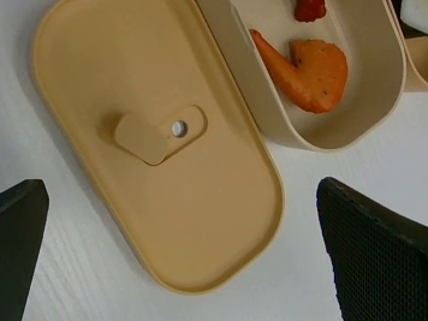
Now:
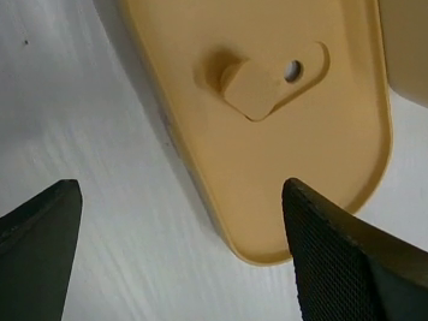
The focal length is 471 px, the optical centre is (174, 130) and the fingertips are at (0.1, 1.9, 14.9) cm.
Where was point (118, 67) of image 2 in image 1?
[42, 131]
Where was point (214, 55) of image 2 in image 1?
[111, 117]
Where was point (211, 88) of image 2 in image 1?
[110, 139]
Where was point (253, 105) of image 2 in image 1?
[148, 152]
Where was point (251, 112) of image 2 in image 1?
[148, 158]
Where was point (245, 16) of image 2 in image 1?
[131, 88]
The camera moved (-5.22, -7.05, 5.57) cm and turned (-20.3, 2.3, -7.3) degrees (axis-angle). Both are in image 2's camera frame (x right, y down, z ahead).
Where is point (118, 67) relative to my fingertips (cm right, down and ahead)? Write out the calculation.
Same point in image 1: (42, 131)
Lens distortion: small
Corrected for the turn = (42, 131) rotated by (20.3, -2.3, 7.3) degrees = (23, -64)
Disparity in y = -64 - 67 = -131 px
Pixels from centre = -64 - 130 = -194 px
Depth = (focal length × move down - pixels from centre × move ahead) / disparity = (471 × (-7.05) - (-194) × 5.57) / (-131) = (-3320.55 - (-1080.58)) / (-131) = -2239.97 / (-131) = 17.1 cm
Right of the camera = (x - centre x) × depth / focal length = (118 - 174) × 17.1 / 471 = -2.0 cm
Down from the camera = (y - centre y) × depth / focal length = (67 - 130) × 17.1 / 471 = -2.3 cm
From the fingertips = (right, down, depth) - fingertips = (-2.0, -2.3, 17.1) - (0.1, 1.9, 14.9) = (-2.1, -4.2, 2.2) cm
Between the fingers? no
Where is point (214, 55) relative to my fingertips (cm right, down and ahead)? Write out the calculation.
Same point in image 1: (111, 117)
Lens distortion: small
Corrected for the turn = (111, 117) rotated by (20.3, -2.3, 7.3) degrees = (99, -70)
Disparity in y = -70 - 55 = -125 px
Pixels from centre = -70 - 130 = -200 px
Depth = (focal length × move down - pixels from centre × move ahead) / disparity = (471 × (-7.05) - (-200) × 5.57) / (-125) = (-3320.55 - (-1114)) / (-125) = -2206.55 / (-125) = 17.7 cm
Right of the camera = (x - centre x) × depth / focal length = (214 - 174) × 17.7 / 471 = 1.5 cm
Down from the camera = (y - centre y) × depth / focal length = (55 - 130) × 17.7 / 471 = -2.8 cm
From the fingertips = (right, down, depth) - fingertips = (1.5, -2.8, 17.7) - (0.1, 1.9, 14.9) = (1.4, -4.7, 2.8) cm
Between the fingers? no
